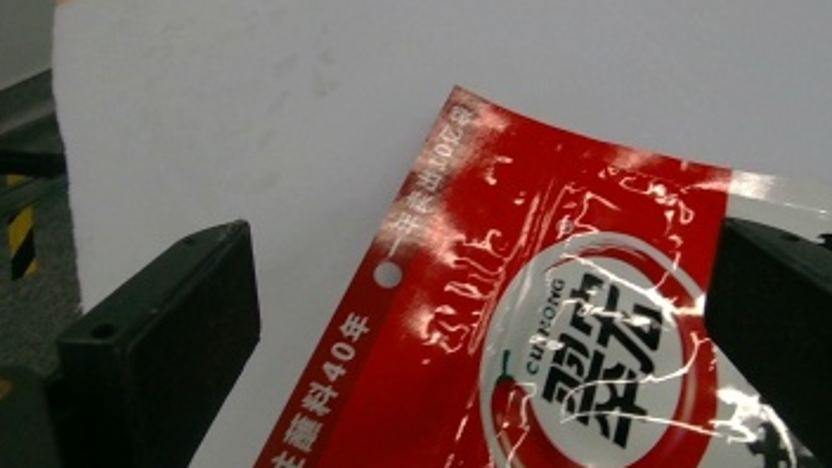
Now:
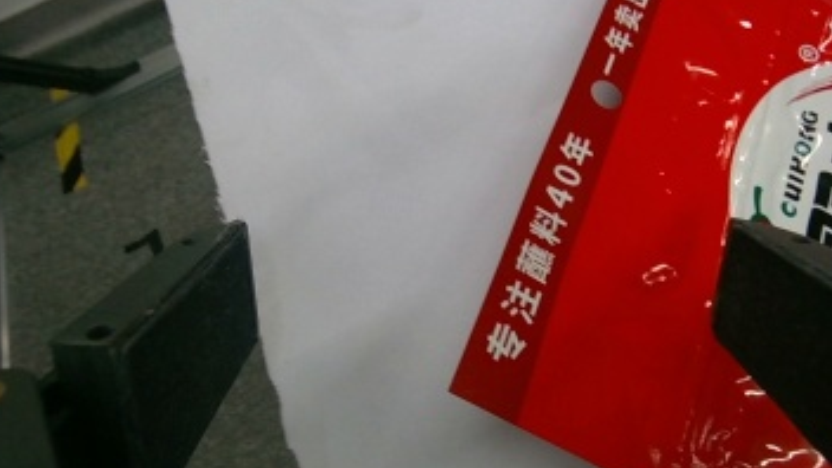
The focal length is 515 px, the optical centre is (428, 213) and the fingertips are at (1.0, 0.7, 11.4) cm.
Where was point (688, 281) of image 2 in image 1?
[435, 442]
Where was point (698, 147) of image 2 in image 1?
[460, 319]
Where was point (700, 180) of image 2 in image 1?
[457, 349]
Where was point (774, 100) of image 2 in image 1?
[531, 270]
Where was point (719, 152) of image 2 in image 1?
[478, 322]
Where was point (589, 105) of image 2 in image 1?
[371, 286]
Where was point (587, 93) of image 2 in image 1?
[370, 275]
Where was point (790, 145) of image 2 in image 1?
[539, 310]
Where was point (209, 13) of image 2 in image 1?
[102, 171]
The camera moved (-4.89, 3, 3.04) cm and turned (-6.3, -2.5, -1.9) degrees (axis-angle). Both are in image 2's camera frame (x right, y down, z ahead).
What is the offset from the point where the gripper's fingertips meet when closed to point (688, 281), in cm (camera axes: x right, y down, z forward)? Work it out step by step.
Same point in image 1: (435, 442)
Lens distortion: small
With the camera's turn undone = (435, 442) rotated by (6.3, 2.5, 1.9) degrees = (450, 378)
Shift in x = 450 − 688 = -238 px
Pixels from centre = 450 − 428 = 22 px
Depth = (focal length × move right − pixels from centre × move ahead) / shift = (515 × (-4.89) − 22 × 3.04) / (-238) = (-2518.35 − 66.88) / (-238) = -2585.23 / (-238) = 10.9 cm
Right of the camera = (x − centre x) × depth / focal length = (688 − 428) × 10.9 / 515 = 5.5 cm
Down from the camera = (y − centre y) × depth / focal length = (281 − 213) × 10.9 / 515 = 1.4 cm
From the fingertips = (right, down, depth) − fingertips = (5.5, 1.4, 10.9) − (1.0, 0.7, 11.4) = (4.5, 0.7, -0.5) cm
Would closing now pinch that exact spot? maybe
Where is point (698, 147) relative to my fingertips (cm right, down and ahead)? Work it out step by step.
Same point in image 1: (460, 319)
Lens distortion: small
With the camera's turn undone = (460, 319) rotated by (6.3, 2.5, 1.9) degrees = (479, 263)
Shift in x = 479 − 698 = -219 px
Pixels from centre = 479 − 428 = 51 px
Depth = (focal length × move right − pixels from centre × move ahead) / shift = (515 × (-4.89) − 51 × 3.04) / (-219) = (-2518.35 − 155.04) / (-219) = -2673.39 / (-219) = 12.2 cm
Right of the camera = (x − centre x) × depth / focal length = (698 − 428) × 12.2 / 515 = 6.4 cm
Down from the camera = (y − centre y) × depth / focal length = (147 − 213) × 12.2 / 515 = -1.6 cm
From the fingertips = (right, down, depth) − fingertips = (6.4, -1.6, 12.2) − (1.0, 0.7, 11.4) = (5.4, -2.3, 0.8) cm
Would closing now pinch that exact spot? no
